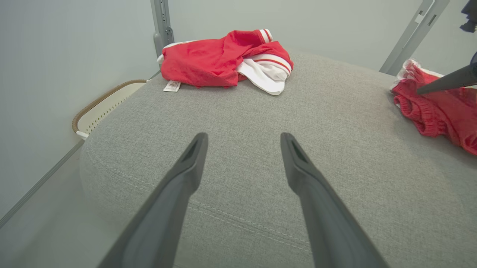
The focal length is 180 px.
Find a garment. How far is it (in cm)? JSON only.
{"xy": [212, 62], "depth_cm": 32.6}
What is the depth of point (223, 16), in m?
0.778
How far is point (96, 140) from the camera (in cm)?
24.8
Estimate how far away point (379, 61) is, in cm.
70.8
